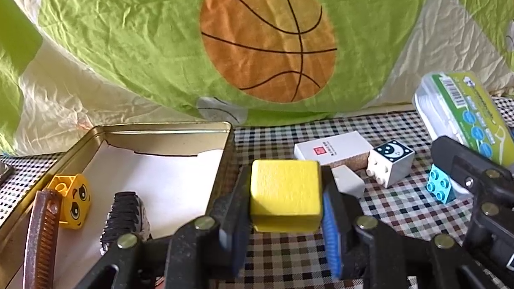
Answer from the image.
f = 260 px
Input: What width must the gripper clear to close on the yellow block near (284, 186)?
Output: 2.7 centimeters
Input: How far away from the viewer does the yellow block near (284, 186) sit?
Output: 9.8 centimeters
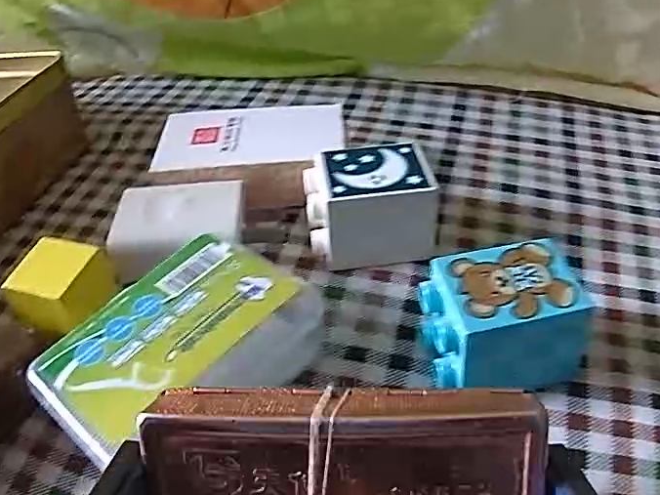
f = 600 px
Input: What width must the gripper clear to close on the block near (374, 199)?
Output: 4.5 centimeters
Input: How far away from the viewer does the copper-coloured embossed rectangular plate sit?
Output: 9.8 centimeters
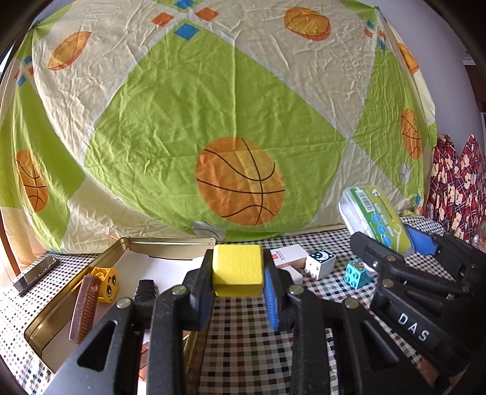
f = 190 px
Input: How far away from the viewer does the cyan toy brick sit?
Output: 20.4 centimeters
